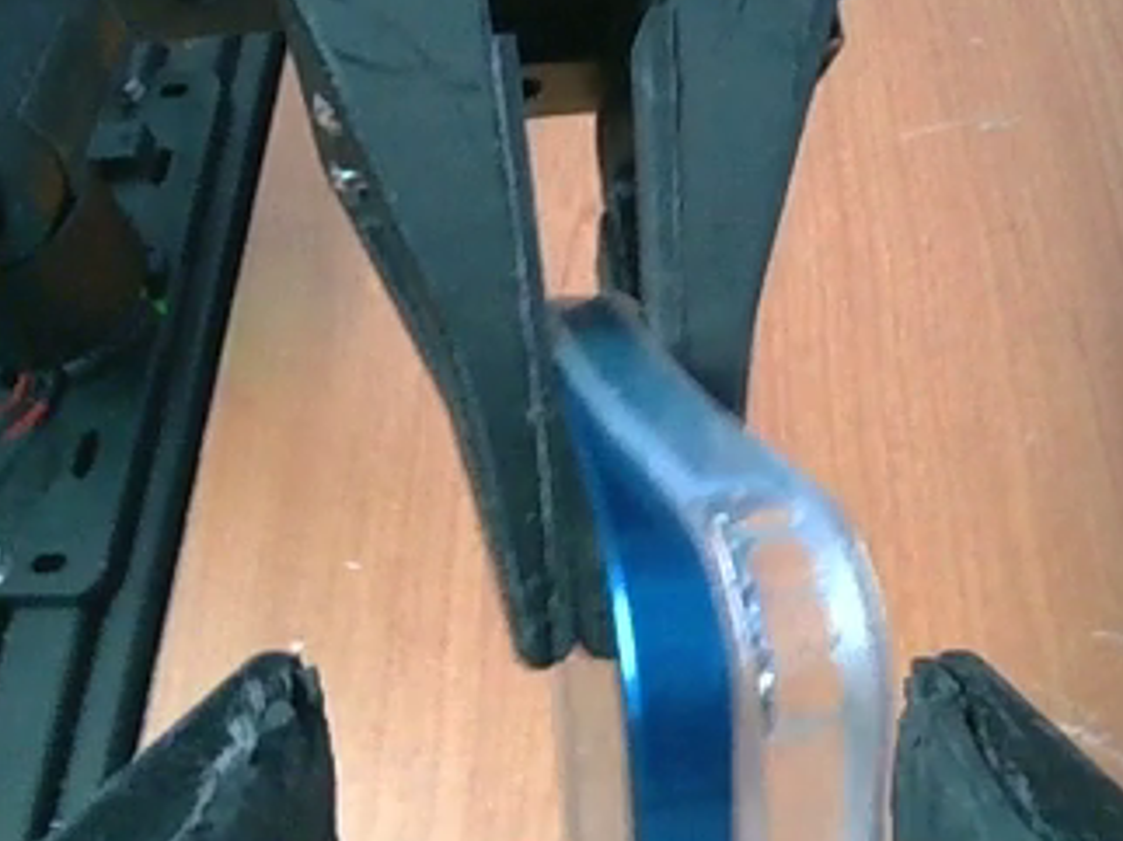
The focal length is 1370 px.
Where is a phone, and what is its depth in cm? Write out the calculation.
Position in the image: (681, 734)
Edges: (623, 703), (889, 669)
Size in the image = sqrt((889 - 623)**2 + (703 - 669)**2) = 268 px
Physical size ~ 1.9 cm
Distance from the camera = focal length * physical size / size in the image = 1370 * 1.9 / 268 = 9.7 cm
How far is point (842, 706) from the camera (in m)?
0.093
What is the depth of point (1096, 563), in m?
0.370
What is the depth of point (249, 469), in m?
0.419
